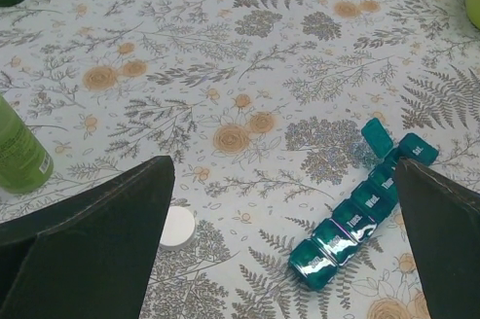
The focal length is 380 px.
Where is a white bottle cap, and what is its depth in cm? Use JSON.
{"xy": [180, 224], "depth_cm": 35.3}
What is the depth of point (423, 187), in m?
0.122
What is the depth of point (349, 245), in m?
0.344
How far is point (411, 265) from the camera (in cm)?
36.1
